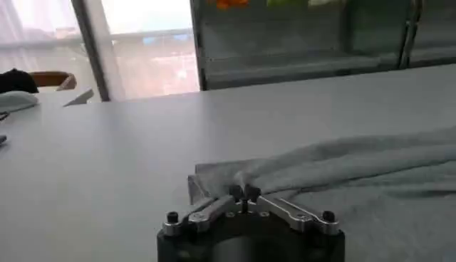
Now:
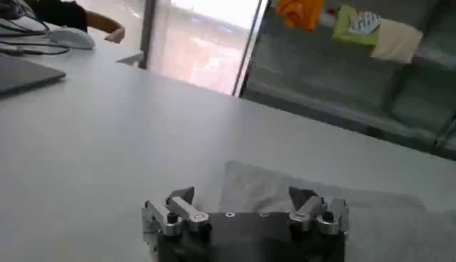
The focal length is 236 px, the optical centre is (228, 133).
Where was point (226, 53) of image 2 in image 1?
[180, 59]
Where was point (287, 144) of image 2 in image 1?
[249, 114]
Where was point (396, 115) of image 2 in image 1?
[357, 51]
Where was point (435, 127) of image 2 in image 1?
[394, 47]
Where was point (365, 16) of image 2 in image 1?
out of view
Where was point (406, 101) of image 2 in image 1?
[361, 34]
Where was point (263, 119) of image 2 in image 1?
[222, 101]
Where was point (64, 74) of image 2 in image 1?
[5, 137]
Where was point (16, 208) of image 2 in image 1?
out of view
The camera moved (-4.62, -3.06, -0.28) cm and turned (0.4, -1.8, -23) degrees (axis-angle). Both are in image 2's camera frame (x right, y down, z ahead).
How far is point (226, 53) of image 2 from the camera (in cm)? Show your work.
Match in image 1: (180, 59)
Lens distortion: small
Corrected for the turn = (180, 59) rotated by (-0.4, 1.8, 23) degrees = (220, 50)
Shift in x = 220 - 226 = -6 px, too small to triangulate
Estimated depth ≈ 168.3 cm
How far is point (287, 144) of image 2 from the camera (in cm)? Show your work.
Match in image 1: (249, 114)
Lens distortion: small
Corrected for the turn = (249, 114) rotated by (-0.4, 1.8, 23) degrees = (262, 127)
Shift in x = 262 - 287 = -25 px
Pixels from centre = 262 - 228 = 34 px
Depth = (focal length * move right - pixels from centre * move ahead) / shift = (236 * (-4.62) - 34 * (-0.28)) / (-25) = (-1090.32 - (-9.52)) / (-25) = -1080.8 / (-25) = 43.2 cm
